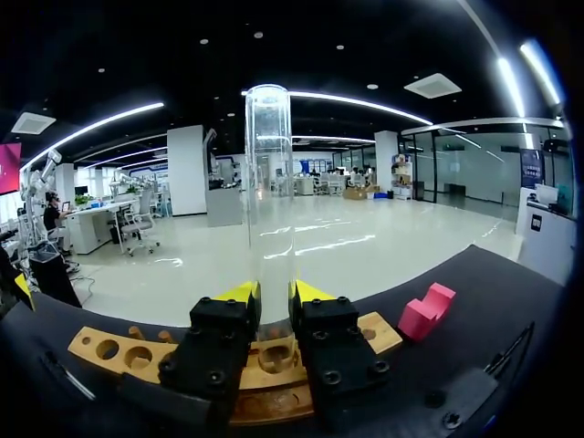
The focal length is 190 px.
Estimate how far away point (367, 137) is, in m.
5.395
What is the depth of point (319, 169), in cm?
583.5
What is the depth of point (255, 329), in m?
0.086
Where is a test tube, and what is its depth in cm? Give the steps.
Pixel: (268, 131)
Endpoints: (249, 229), (293, 228)
Span in pixels = √((293 - 249)² + (229 - 228)²) = 44 px
True span ≈ 2.0 cm
Depth = focal length × true span / span in pixels = 190 × 2.0 / 44 = 8.6 cm
